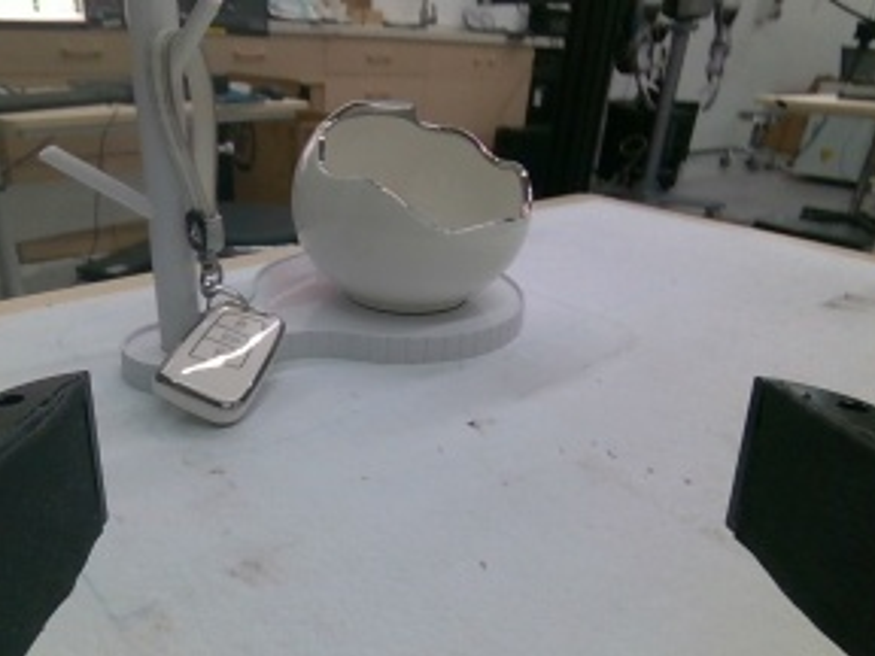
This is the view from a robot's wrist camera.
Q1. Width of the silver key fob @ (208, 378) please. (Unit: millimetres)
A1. 40 mm

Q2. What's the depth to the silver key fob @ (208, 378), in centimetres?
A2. 28.2 cm

